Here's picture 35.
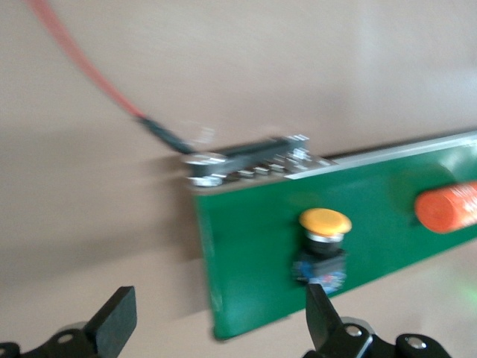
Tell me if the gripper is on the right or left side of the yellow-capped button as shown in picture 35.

left

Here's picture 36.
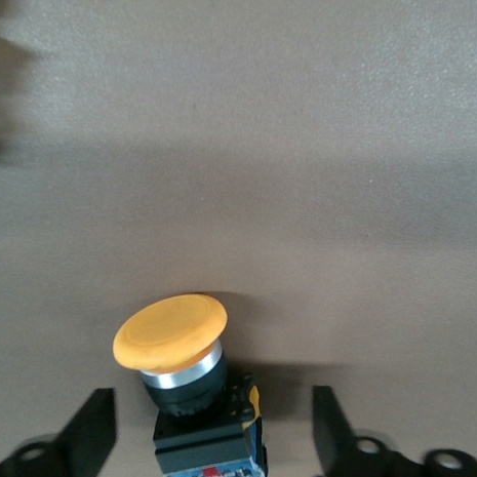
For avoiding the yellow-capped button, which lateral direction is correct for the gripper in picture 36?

right

